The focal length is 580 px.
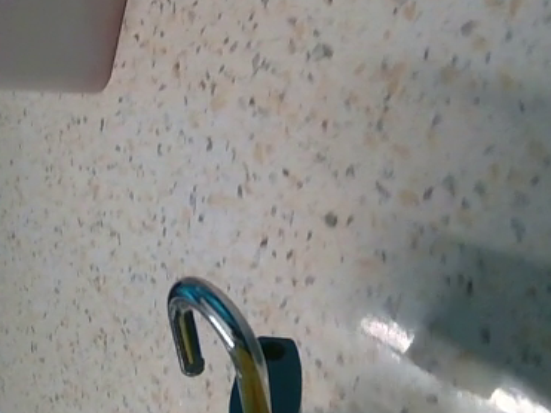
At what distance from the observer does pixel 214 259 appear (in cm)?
16.4

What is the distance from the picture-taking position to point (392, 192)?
0.394ft

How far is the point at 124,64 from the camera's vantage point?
187 millimetres

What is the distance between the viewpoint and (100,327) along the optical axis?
217mm

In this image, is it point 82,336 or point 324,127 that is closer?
point 324,127

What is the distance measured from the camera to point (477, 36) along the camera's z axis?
0.346ft

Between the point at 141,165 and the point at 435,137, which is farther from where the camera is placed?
the point at 141,165

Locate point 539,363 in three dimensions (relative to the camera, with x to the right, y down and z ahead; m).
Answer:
(0.046, 0.028, 0.101)

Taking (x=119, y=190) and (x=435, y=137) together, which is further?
(x=119, y=190)

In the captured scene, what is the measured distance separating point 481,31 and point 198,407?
0.432ft

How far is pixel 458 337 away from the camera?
0.368 ft

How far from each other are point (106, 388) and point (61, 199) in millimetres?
77

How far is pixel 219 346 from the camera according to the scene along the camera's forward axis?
16.6 centimetres

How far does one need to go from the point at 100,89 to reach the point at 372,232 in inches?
4.59

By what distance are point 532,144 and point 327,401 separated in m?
0.075

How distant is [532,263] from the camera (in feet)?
0.332

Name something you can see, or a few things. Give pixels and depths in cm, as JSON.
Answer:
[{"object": "padlock", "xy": [279, 370], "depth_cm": 9.6}]

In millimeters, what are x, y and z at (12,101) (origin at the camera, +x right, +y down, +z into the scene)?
(-116, -46, 255)
